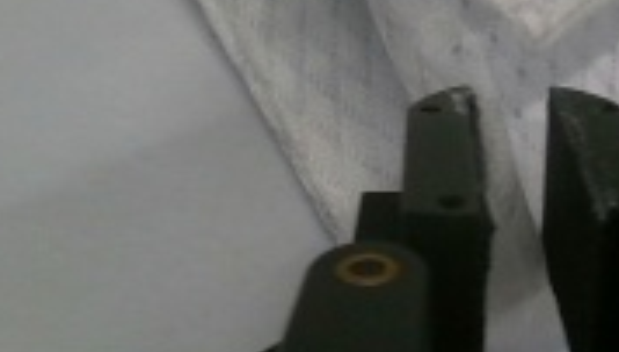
The point at x=297, y=169 has a depth from the camera of 0.112 m.
From where the picture was taken, the point at x=523, y=116 is about 0.111 m away.
The distance from the camera to the point at x=262, y=221 is 0.117 m.
Between the point at x=446, y=179 and the point at x=140, y=19, the nearer to the camera turns out to be the point at x=446, y=179.
Looking through the camera, the point at x=33, y=151 is about 0.114 m away.
Along the camera's viewing axis, the point at x=15, y=74 is 0.117 m out.
